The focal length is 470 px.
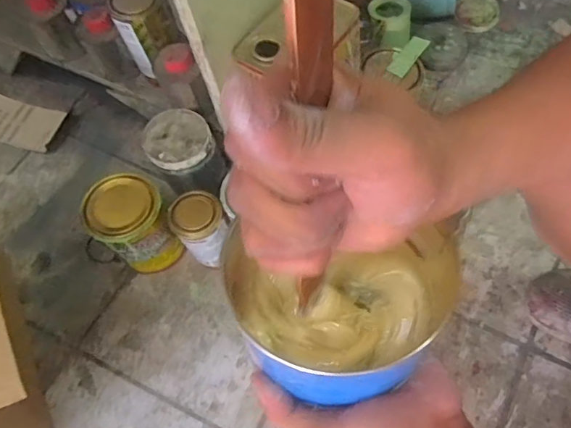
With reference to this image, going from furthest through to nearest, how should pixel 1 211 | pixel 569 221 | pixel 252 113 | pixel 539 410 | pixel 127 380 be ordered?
pixel 1 211
pixel 127 380
pixel 539 410
pixel 569 221
pixel 252 113

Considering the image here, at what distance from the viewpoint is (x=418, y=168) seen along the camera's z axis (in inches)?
6.15

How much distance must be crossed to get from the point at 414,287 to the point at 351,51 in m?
0.483

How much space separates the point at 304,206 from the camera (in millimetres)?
167

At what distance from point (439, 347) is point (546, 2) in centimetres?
75.6

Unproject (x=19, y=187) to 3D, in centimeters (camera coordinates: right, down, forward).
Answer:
(-45.7, -4.2, 90.9)

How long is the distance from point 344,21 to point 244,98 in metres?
0.588

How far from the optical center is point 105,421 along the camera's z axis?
0.686 meters

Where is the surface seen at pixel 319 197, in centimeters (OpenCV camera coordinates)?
(1.3, -0.6, 16.8)

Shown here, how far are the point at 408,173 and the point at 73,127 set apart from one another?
2.999ft

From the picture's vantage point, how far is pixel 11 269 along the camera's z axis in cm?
83.9

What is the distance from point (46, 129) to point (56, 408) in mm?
505

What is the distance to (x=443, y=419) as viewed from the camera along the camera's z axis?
0.263 meters

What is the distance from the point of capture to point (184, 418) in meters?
0.672

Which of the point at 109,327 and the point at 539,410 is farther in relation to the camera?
the point at 109,327

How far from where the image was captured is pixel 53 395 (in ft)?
2.362

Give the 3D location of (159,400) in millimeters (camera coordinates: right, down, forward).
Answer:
(-175, 271, 689)

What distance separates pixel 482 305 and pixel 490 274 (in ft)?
0.180

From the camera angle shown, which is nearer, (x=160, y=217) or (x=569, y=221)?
(x=569, y=221)

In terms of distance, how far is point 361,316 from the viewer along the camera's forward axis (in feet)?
0.870

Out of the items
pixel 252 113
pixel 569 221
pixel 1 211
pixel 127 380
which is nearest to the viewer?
pixel 252 113

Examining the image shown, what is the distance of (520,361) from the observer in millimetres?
639

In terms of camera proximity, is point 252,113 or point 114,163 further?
point 114,163
